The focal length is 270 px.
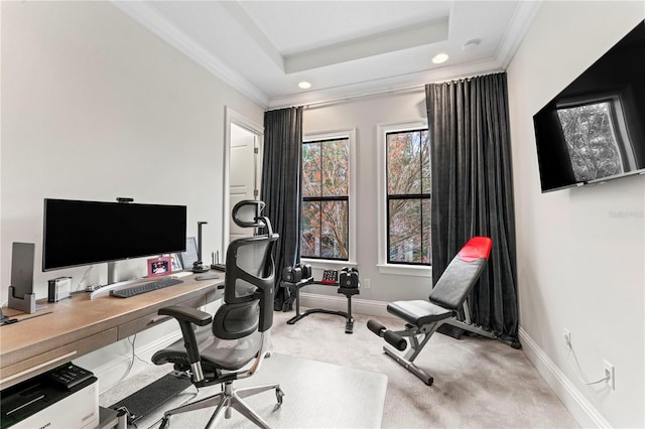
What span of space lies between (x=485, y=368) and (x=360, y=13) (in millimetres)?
3163

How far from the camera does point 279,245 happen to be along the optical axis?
11.7ft

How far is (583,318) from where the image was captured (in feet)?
5.05

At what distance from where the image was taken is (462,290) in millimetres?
2240

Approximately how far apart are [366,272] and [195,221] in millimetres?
2035

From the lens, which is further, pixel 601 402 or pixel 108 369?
pixel 108 369

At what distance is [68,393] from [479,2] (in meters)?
3.37

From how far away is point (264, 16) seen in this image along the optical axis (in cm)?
242

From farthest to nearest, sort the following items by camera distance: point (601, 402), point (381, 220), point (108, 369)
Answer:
point (381, 220), point (108, 369), point (601, 402)

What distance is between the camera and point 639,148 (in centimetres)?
106

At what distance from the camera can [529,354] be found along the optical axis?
2.24 m

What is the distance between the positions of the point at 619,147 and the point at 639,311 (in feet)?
2.33

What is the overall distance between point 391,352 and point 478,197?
173 cm

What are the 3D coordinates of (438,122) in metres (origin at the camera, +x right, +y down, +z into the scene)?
(1.27, -1.00, 2.93)

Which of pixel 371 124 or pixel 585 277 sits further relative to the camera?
pixel 371 124

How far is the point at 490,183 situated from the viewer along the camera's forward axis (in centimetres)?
268

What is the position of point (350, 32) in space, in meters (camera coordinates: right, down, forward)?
(0.28, -1.81, 2.67)

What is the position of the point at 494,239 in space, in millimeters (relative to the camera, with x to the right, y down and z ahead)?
(1691, 243, 2648)

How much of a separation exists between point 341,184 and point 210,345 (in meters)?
2.55

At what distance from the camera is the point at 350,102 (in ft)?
11.4

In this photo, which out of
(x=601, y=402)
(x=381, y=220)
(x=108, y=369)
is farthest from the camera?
(x=381, y=220)

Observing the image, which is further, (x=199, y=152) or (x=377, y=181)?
(x=377, y=181)

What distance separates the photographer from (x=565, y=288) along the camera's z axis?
172 centimetres
